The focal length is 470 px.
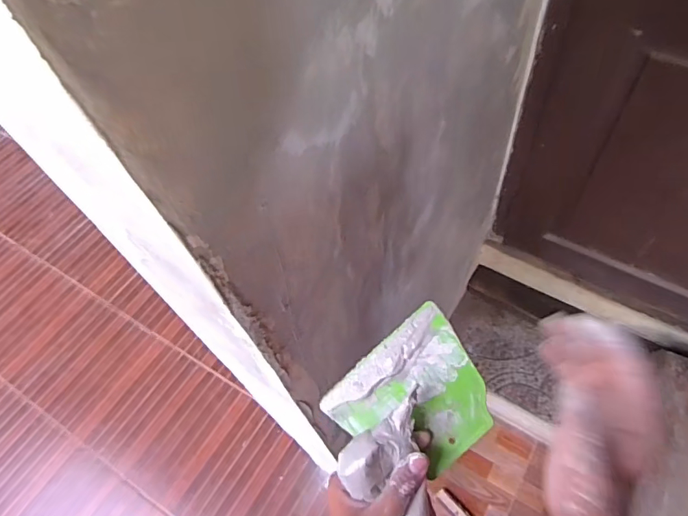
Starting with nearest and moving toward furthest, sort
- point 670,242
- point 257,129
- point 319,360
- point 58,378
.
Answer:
point 257,129
point 319,360
point 670,242
point 58,378

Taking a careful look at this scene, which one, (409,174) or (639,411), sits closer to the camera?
(639,411)

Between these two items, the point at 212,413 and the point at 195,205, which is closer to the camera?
the point at 195,205

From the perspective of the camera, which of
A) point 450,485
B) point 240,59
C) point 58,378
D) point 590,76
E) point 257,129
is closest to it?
point 240,59

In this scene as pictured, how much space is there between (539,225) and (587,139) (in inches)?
13.52

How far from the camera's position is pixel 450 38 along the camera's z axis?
555 millimetres

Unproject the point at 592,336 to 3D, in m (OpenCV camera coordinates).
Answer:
(0.167, 0.053, 0.304)

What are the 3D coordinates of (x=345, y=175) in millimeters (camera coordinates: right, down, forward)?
(3, -79, 452)

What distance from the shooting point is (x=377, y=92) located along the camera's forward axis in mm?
440

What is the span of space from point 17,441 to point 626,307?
2002 millimetres

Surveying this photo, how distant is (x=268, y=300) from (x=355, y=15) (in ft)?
0.809

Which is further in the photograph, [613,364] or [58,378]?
[58,378]

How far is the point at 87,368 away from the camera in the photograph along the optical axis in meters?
1.749

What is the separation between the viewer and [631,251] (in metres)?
1.227

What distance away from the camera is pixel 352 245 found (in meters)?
0.537

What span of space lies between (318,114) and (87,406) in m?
1.692

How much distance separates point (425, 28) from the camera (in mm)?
477

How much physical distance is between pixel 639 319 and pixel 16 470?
202.2cm

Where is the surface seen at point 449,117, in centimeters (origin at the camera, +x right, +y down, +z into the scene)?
(15.1, -20.2, 66.3)

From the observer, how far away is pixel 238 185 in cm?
32.3

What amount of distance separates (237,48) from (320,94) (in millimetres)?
97

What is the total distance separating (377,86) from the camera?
17.10 inches

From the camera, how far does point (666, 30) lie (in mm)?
939
